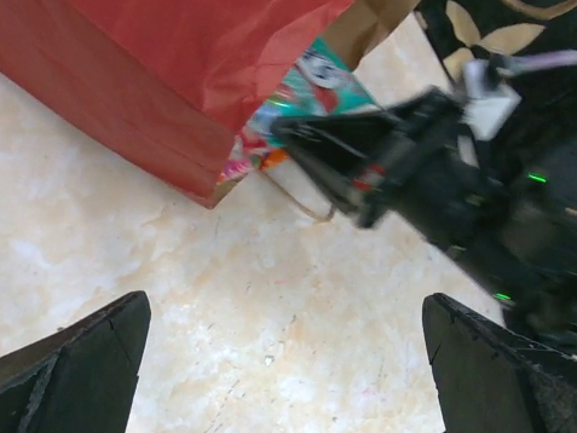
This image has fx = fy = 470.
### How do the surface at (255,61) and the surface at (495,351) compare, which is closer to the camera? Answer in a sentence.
The closer one is the surface at (495,351).

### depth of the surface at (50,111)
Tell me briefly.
Around 33.2 cm.

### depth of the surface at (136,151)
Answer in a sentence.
It's roughly 29.9 cm from the lens.

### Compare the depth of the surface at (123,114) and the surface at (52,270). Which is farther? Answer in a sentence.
The surface at (52,270) is the farther one.

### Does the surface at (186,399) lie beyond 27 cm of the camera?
yes

